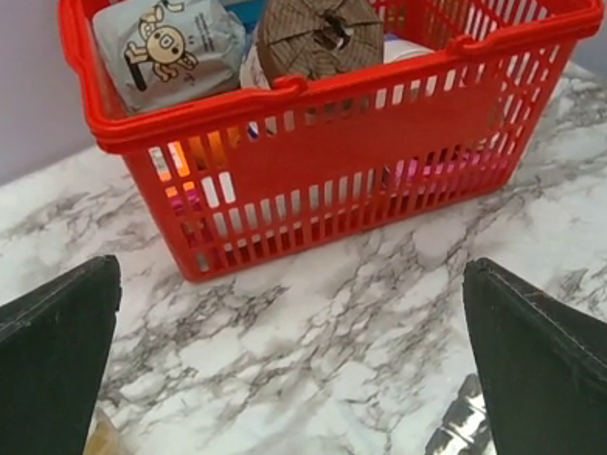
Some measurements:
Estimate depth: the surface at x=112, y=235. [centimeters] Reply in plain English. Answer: Along the camera's viewing axis, the surface at x=112, y=235 is 68.0cm out.
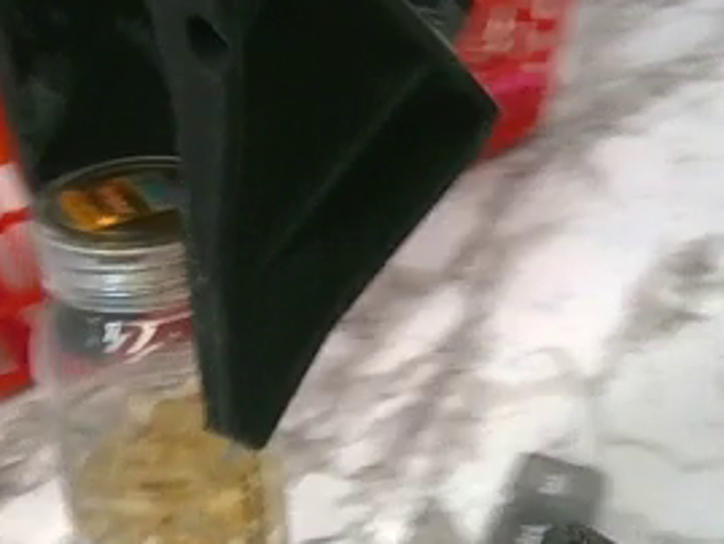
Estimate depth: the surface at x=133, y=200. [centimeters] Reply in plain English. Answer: Along the camera's viewing axis, the surface at x=133, y=200 is 20.9cm out.
